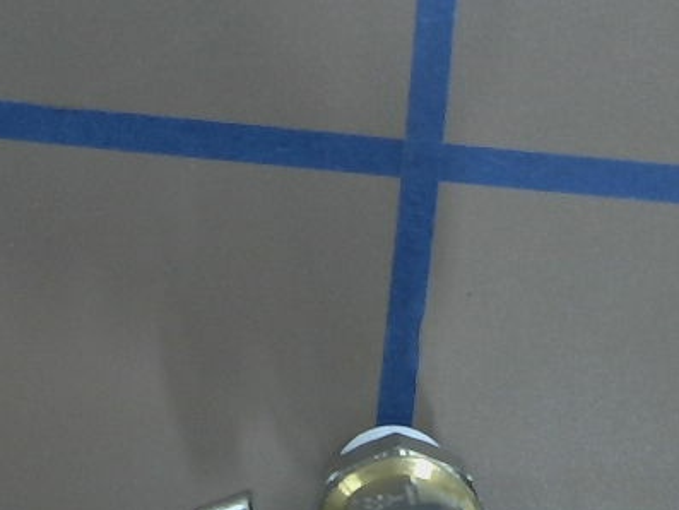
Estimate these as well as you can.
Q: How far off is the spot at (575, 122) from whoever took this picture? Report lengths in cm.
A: Roughly 21.2 centimetres
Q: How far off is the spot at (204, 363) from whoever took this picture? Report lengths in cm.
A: Roughly 23.2 centimetres
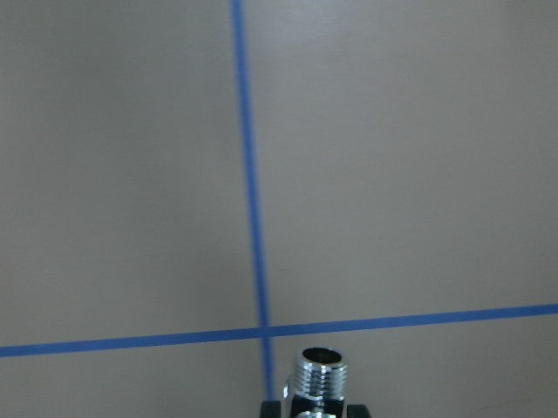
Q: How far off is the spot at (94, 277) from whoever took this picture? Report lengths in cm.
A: Roughly 36.1 centimetres
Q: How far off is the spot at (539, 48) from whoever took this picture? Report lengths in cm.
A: Roughly 36.3 centimetres
